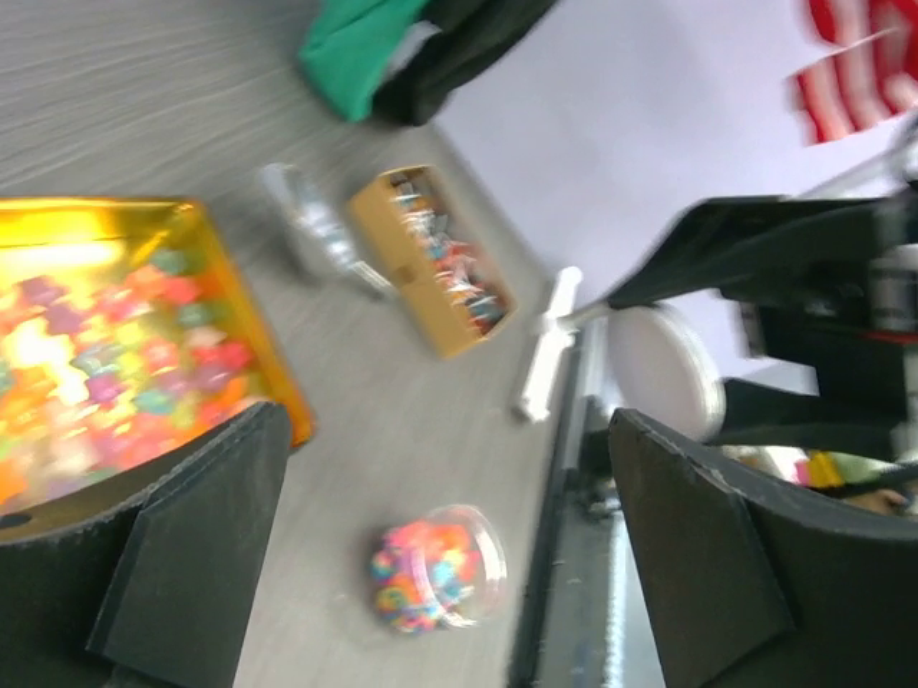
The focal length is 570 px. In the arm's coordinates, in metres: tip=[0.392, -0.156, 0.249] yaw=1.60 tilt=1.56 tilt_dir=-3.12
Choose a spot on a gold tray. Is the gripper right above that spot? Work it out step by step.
Gold tray: pixel (83, 242)
Spot straight below the gripper: (109, 589)
Error right in the image ≈ -0.085 m
Error up in the image ≈ 0.175 m
Image right, in the arm's axes = (cos(yaw), sin(yaw)) = (cos(1.60), sin(1.60)) = (-0.029, 1.000)
Image up, in the arm's axes = (-sin(yaw), cos(yaw)) = (-1.000, -0.029)
Move = error right * image right + error up * image up = -0.085 * (-0.029, 1.000) + 0.175 * (-1.000, -0.029) = (-0.173, -0.090) m
Target = tip + move = (0.392, -0.156) + (-0.173, -0.090) = (0.219, -0.246) m
Distance to move = sqrt((-0.173)^2 + (-0.090)^2) = 0.195 m
Lined up (within 0.02 m)? 0.195 >= 0.02, so no
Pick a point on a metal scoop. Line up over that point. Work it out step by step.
Metal scoop: pixel (320, 242)
Spot straight below the gripper: (109, 589)
Error right in the image ≈ 0.043 m
Error up in the image ≈ 0.250 m
Image right, in the arm's axes = (cos(yaw), sin(yaw)) = (cos(1.60), sin(1.60)) = (-0.029, 1.000)
Image up, in the arm's axes = (-sin(yaw), cos(yaw)) = (-1.000, -0.029)
Move = error right * image right + error up * image up = 0.043 * (-0.029, 1.000) + 0.250 * (-1.000, -0.029) = (-0.251, 0.036) m
Target = tip + move = (0.392, -0.156) + (-0.251, 0.036) = (0.141, -0.120) m
Distance to move = sqrt((-0.251)^2 + 0.036^2) = 0.254 m
Lined up before the move (within 0.02 m)? 0.254 >= 0.02, so no
